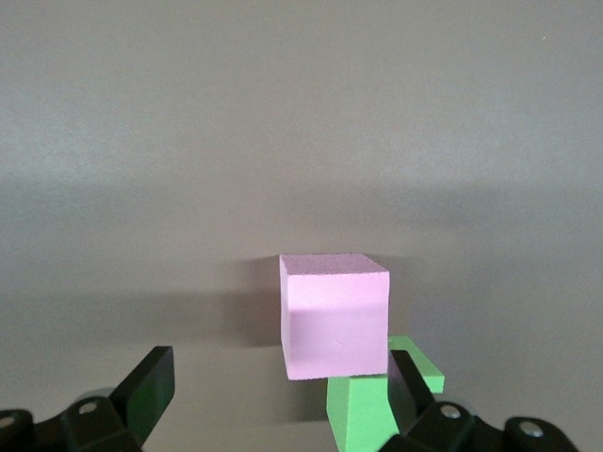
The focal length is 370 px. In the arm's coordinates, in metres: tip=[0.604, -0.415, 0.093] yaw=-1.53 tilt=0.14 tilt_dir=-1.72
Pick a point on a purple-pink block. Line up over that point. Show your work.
Purple-pink block: pixel (334, 294)
Spot straight below the gripper: (271, 301)
Error right in the image ≈ 0.033 m
Error up in the image ≈ 0.021 m
Image right, in the arm's axes = (cos(yaw), sin(yaw)) = (cos(-1.53), sin(-1.53)) = (0.041, -0.999)
Image up, in the arm's axes = (-sin(yaw), cos(yaw)) = (0.999, 0.041)
Move = error right × image right + error up × image up = 0.033 × (0.041, -0.999) + 0.021 × (0.999, 0.041) = (0.022, -0.032) m
Target = tip + move = (0.604, -0.415) + (0.022, -0.032) = (0.626, -0.447) m
Length of the move = √(0.022² + (-0.032)²) = 0.039 m
Lined up to begin with (within 0.02 m)? 0.039 ≥ 0.02, so no
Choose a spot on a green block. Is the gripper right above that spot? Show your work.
Green block: pixel (361, 418)
Spot straight below the gripper: (271, 301)
Error right in the image ≈ 0.050 m
Error up in the image ≈ -0.058 m
Image right, in the arm's axes = (cos(yaw), sin(yaw)) = (cos(-1.53), sin(-1.53)) = (0.041, -0.999)
Image up, in the arm's axes = (-sin(yaw), cos(yaw)) = (0.999, 0.041)
Move = error right × image right + error up × image up = 0.050 × (0.041, -0.999) + (-0.058) × (0.999, 0.041) = (-0.056, -0.052) m
Target = tip + move = (0.604, -0.415) + (-0.056, -0.052) = (0.548, -0.467) m
Length of the move = √((-0.056)² + (-0.052)²) = 0.076 m
Lined up (within 0.02 m)? 0.076 ≥ 0.02, so no
